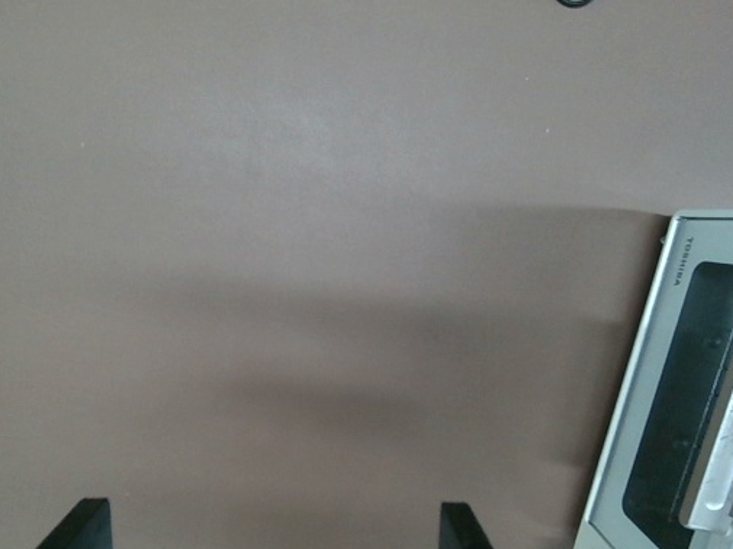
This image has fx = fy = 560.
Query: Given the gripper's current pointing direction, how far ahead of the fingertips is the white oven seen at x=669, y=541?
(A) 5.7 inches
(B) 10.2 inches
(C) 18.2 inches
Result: B
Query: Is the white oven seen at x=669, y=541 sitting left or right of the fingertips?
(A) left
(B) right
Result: B
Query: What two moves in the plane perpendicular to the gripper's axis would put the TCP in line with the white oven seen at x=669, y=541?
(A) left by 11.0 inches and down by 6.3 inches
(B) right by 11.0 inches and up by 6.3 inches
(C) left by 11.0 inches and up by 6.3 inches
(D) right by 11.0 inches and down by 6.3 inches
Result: D
